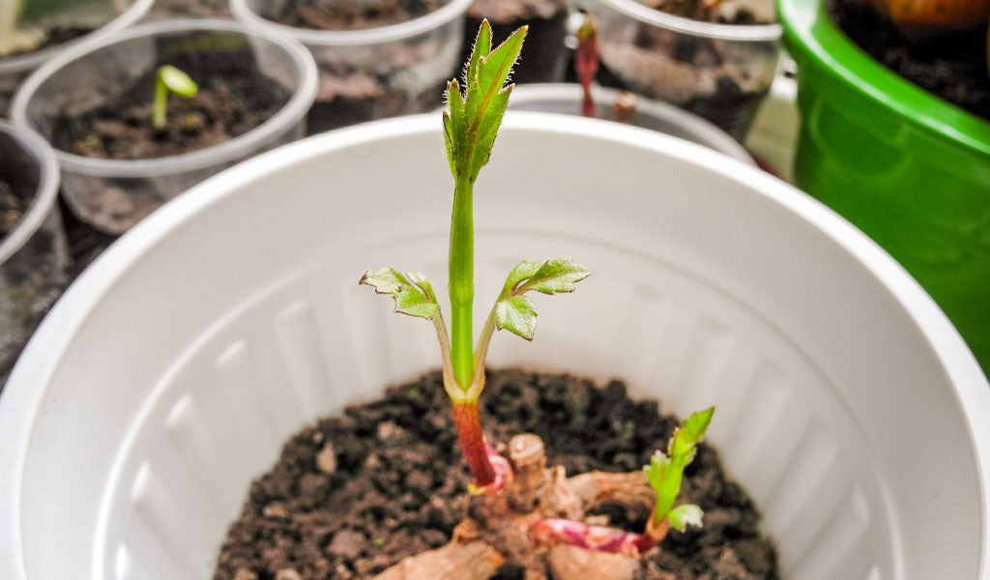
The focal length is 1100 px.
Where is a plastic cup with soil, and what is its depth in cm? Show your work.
Position in the image: (193, 130)
Edge pixels: (53, 145), (315, 68)
Size in the image = sqrt((315 - 53)**2 + (145 - 68)**2) = 273 px
Real size ~ 8.4 cm
Distance = focal length * real size / size in the image = 1100 * 8.4 / 273 = 33.8 cm
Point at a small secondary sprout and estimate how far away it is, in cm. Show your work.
Position in the image: (662, 507)
Edge pixels: (583, 547), (713, 411)
Size in the image = sqrt((713 - 583)**2 + (547 - 411)**2) = 188 px
Real size ~ 3.6 cm
Distance = focal length * real size / size in the image = 1100 * 3.6 / 188 = 21.1 cm
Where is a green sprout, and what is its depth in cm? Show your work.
Position in the image: (526, 278)
Edge pixels: (475, 488), (486, 21)
Size in the image = sqrt((486 - 475)**2 + (488 - 21)**2) = 467 px
Real size ~ 7.9 cm
Distance = focal length * real size / size in the image = 1100 * 7.9 / 467 = 18.6 cm
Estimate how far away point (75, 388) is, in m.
0.202
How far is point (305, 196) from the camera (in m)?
0.234
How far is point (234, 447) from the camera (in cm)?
24.6
